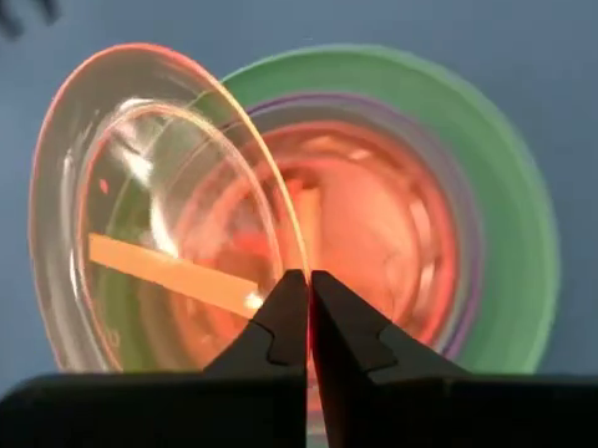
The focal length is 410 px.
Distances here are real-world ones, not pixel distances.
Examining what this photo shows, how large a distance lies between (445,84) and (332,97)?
0.07m

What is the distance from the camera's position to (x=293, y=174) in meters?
0.26

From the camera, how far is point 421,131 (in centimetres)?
23.4

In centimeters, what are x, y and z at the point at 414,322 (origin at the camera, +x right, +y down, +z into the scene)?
(5.8, 5.0, 20.7)

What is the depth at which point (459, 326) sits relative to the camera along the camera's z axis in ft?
0.65

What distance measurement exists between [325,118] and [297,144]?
0.02 meters

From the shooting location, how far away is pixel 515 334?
185 mm

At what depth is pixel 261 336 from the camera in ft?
0.22

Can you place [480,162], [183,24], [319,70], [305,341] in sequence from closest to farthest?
[305,341] < [480,162] < [319,70] < [183,24]

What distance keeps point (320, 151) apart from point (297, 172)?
0.065 feet

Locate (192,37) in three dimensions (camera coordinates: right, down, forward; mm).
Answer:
(-95, -166, 351)

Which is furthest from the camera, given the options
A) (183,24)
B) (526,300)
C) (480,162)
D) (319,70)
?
(183,24)

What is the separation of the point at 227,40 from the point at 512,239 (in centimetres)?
26.9

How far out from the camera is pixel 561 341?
0.21 meters

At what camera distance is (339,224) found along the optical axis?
24.0 centimetres

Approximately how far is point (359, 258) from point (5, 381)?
0.30m

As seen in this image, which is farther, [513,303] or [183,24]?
[183,24]

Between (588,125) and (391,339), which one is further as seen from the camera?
(588,125)

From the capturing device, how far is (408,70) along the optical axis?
243mm

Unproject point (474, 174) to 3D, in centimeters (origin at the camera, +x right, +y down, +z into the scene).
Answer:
(9.1, -2.6, 21.7)

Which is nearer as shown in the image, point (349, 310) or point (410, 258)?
point (349, 310)

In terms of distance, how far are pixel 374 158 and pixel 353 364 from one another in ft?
0.63

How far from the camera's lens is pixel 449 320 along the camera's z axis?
201mm
